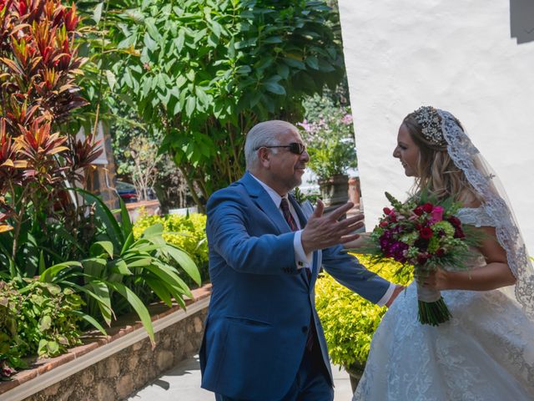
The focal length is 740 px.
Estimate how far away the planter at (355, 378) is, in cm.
480.1
